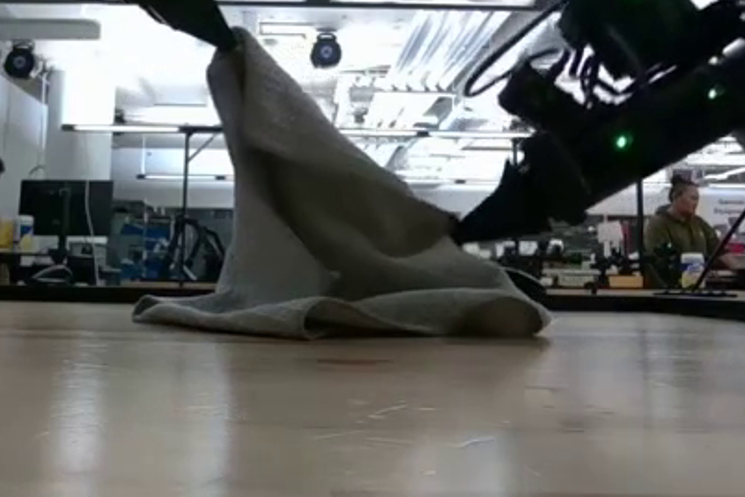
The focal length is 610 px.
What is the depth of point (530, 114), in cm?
42.7
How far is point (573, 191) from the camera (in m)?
0.353
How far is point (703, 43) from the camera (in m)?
0.411
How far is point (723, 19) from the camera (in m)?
0.381
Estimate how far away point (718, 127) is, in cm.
38.9
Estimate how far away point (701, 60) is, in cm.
39.2
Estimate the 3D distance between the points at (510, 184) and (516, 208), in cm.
1.9
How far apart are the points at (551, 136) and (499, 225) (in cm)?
9.9
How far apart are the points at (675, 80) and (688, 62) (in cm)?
1.8
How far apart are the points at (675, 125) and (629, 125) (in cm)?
2.6
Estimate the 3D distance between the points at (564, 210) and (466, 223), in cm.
10.6
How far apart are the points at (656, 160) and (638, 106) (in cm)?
3.8
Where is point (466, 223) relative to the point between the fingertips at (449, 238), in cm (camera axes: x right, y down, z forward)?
0.9, -1.2, -1.4
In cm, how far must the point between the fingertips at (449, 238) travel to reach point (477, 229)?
2.6
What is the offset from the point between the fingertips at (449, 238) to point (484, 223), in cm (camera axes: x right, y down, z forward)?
2.0, -1.2, -2.3
